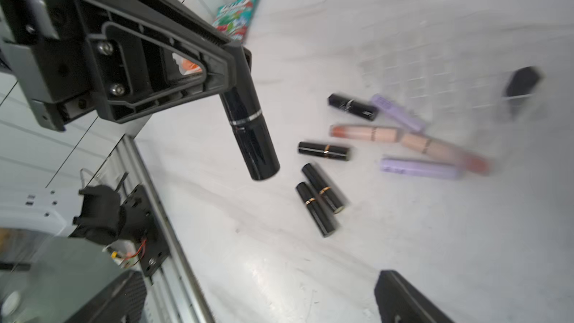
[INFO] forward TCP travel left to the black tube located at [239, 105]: 74 millimetres
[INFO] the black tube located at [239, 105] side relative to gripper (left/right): left
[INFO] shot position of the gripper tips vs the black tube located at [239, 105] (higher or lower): lower
